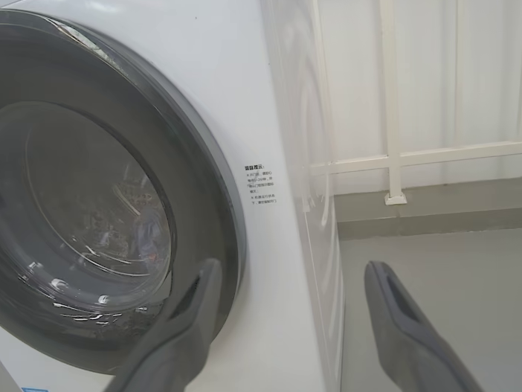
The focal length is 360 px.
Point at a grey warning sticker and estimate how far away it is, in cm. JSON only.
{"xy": [261, 184], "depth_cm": 39.3}
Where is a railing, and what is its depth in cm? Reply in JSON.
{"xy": [392, 161], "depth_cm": 112.3}
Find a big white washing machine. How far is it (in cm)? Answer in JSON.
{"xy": [76, 79], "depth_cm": 35.7}
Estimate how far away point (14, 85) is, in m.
0.387
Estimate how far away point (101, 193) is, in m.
0.520
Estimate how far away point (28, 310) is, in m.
0.514
